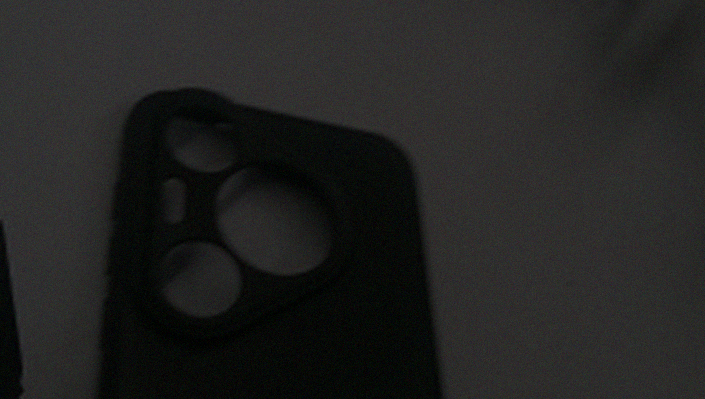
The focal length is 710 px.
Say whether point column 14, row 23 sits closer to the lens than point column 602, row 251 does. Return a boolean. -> true
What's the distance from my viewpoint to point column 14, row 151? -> around 155 mm
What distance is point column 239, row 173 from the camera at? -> around 172 mm
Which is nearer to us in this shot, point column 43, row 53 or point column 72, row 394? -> point column 72, row 394
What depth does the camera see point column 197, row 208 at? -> around 156 mm
